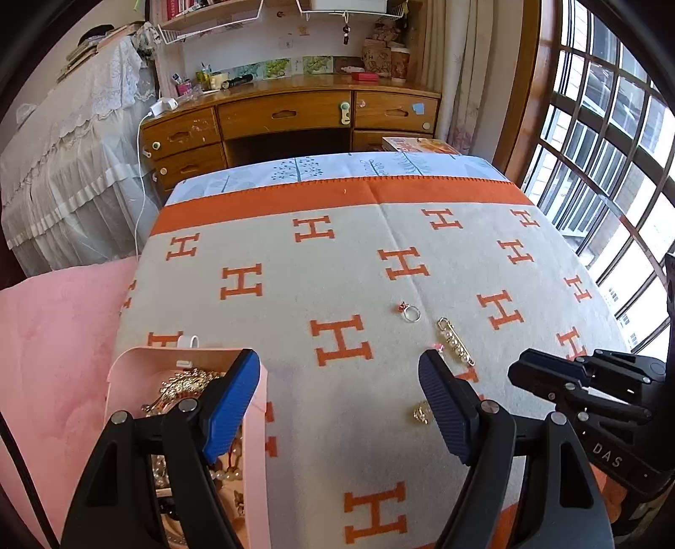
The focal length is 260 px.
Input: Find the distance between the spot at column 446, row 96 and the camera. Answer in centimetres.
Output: 71.5
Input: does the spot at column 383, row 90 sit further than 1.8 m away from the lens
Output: No.
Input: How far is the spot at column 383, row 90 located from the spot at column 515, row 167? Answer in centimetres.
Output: 54.5
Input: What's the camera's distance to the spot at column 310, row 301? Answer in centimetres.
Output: 24.5
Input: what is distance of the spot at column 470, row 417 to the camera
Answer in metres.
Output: 0.067
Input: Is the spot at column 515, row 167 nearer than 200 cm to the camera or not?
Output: Yes.
